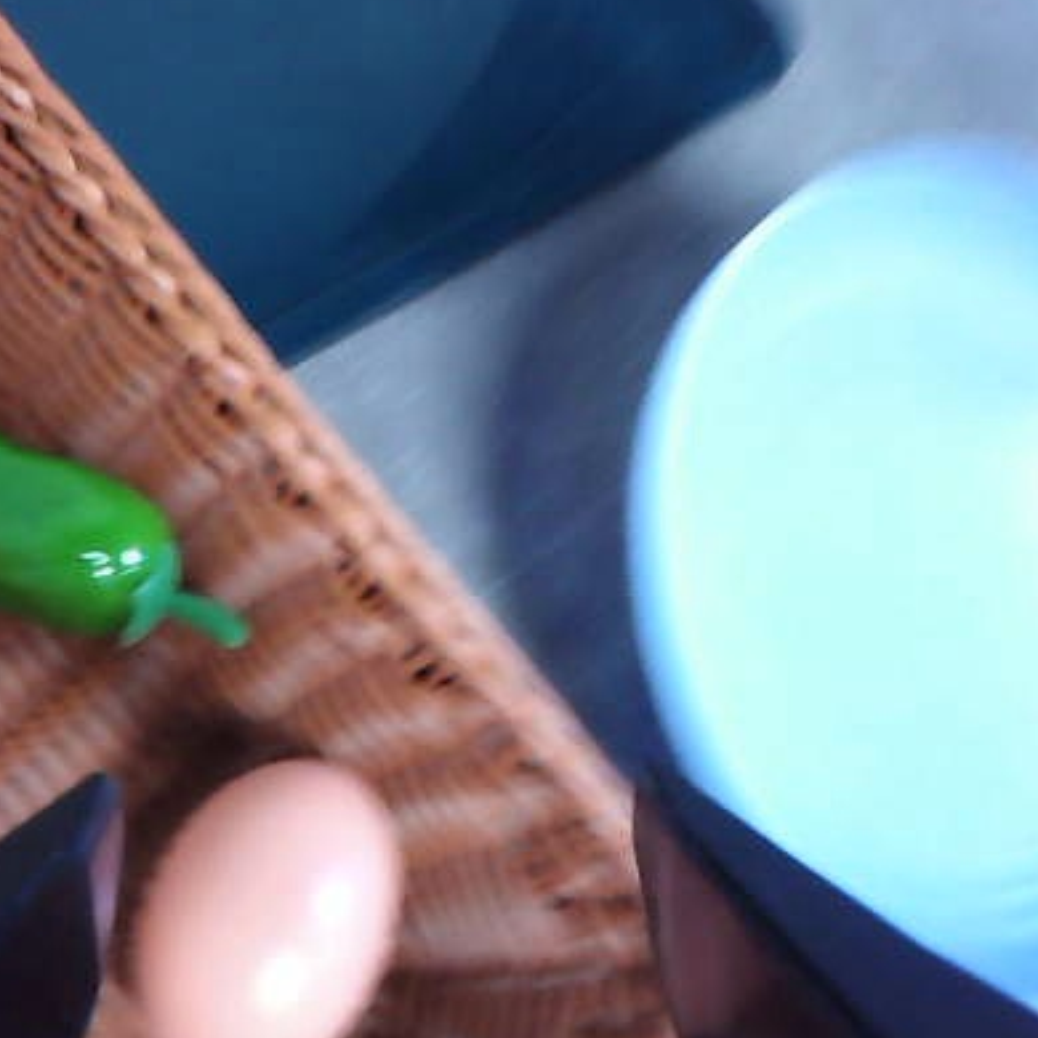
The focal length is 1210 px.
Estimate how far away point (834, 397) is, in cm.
35.7
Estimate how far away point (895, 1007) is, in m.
0.080
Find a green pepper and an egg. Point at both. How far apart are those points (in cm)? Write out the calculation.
Green pepper: pixel (17, 525), depth ≈ 22.1 cm
Egg: pixel (275, 890), depth ≈ 21.0 cm
Gap in the image plane ≈ 8.0 cm
Depth gap = 22.1 - 21.0 = 1.1 cm
Straight-line distance = sqrt(gap in the image plane^2 + depth gap^2) = sqrt(8.0^2 + 1.1^2) = 8.1 cm
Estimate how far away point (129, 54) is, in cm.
30.3
